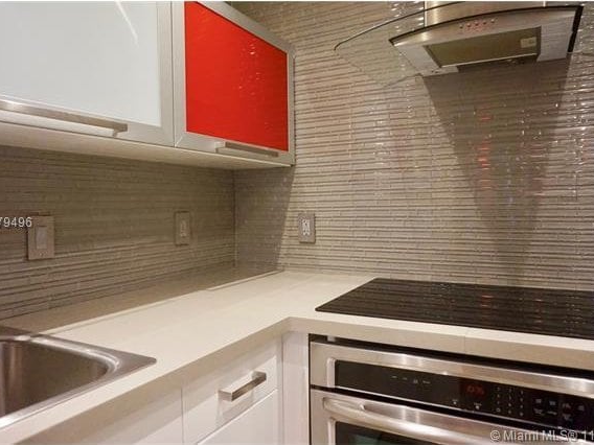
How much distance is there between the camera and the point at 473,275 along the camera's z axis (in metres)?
1.47

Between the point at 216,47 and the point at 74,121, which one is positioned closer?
the point at 74,121

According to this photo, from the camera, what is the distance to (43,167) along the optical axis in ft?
3.75

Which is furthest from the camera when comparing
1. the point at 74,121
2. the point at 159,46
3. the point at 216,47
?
the point at 216,47

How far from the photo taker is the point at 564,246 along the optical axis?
134 centimetres

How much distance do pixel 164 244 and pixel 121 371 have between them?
86 centimetres

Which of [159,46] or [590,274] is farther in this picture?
[590,274]

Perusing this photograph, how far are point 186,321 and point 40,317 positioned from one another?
387 millimetres

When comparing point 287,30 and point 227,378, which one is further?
point 287,30

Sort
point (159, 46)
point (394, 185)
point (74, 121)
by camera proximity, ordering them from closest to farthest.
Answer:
point (74, 121), point (159, 46), point (394, 185)

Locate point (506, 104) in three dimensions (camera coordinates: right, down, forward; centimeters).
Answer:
(69, -39, 141)

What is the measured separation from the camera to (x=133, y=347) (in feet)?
2.82

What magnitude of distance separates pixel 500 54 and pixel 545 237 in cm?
58

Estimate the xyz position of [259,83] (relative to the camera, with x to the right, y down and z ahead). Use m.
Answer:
(-0.13, -0.49, 1.51)

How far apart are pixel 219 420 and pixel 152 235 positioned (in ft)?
2.58

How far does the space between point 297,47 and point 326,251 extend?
83 cm

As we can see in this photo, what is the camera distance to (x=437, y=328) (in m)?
0.96

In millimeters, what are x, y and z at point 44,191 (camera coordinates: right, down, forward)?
(-671, -82, 1146)

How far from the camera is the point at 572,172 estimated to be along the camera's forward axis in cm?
132

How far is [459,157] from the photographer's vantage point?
1.47 metres

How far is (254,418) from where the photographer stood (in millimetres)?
998

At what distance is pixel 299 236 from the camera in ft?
5.80

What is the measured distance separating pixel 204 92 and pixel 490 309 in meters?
0.99
